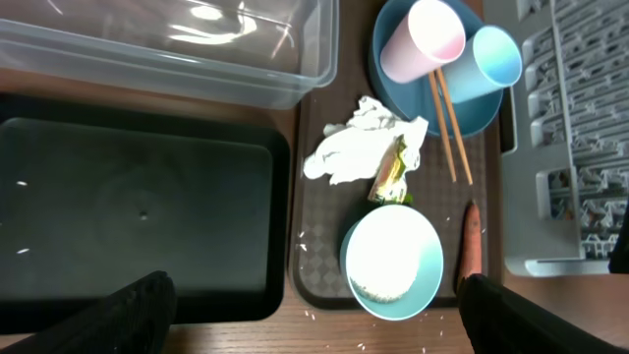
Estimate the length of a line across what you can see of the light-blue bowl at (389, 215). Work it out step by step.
True size ≈ 11.7 cm
Edges: (362, 219), (427, 306)
Size in the image = sqrt((427 - 362)^2 + (306 - 219)^2) = 109 px
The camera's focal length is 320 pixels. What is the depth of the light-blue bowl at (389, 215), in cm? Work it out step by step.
Depth = focal length * true size / size in the image = 320 * 11.7 / 109 = 34.3 cm
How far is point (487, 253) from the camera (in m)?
0.438
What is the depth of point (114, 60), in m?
0.253
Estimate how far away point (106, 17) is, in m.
0.328
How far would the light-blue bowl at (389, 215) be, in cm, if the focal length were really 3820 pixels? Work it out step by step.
Depth = focal length * true size / size in the image = 3820 * 11.7 / 109 = 410.0 cm
